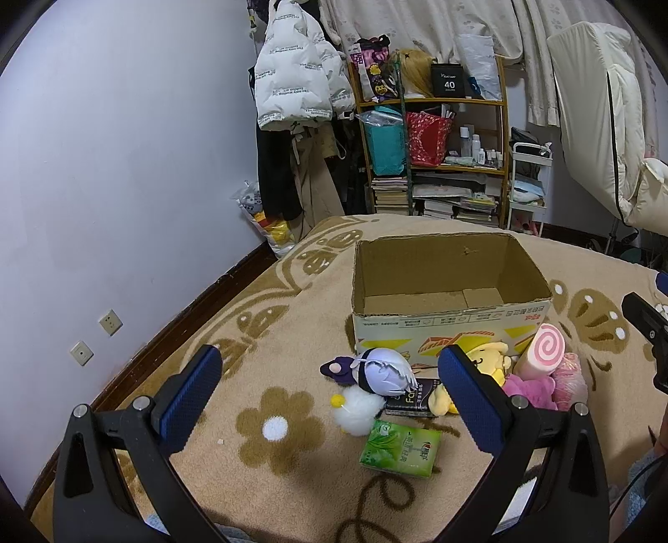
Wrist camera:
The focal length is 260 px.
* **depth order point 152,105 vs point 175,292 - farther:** Point 175,292.
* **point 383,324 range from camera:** 10.1 inches.
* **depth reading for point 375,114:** 38.8 inches.
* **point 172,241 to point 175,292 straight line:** 9.4 inches.
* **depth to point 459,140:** 40.4 inches.
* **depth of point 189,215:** 41.2 inches.
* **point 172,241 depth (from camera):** 39.5 inches.
